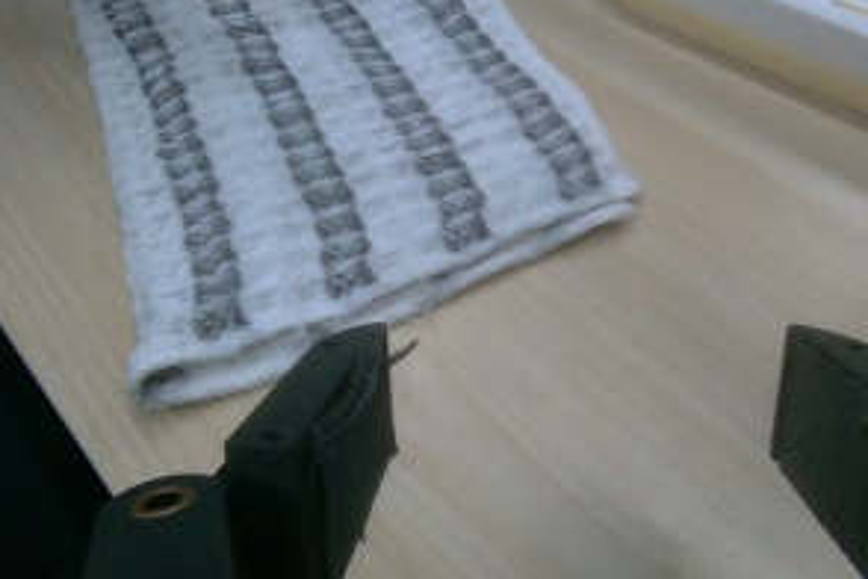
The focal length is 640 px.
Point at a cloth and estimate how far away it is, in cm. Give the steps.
Position in the image: (361, 155)
Opposite edges: (115, 186), (591, 112)
Size in the image = sqrt((591 - 115)^2 + (186 - 112)^2) = 482 px
Physical size ≈ 14.4 cm
Depth = focal length * physical size / size in the image = 640 * 14.4 / 482 = 19.1 cm
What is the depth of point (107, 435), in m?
0.151
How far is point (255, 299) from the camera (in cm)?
16.1
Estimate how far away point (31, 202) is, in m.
0.192
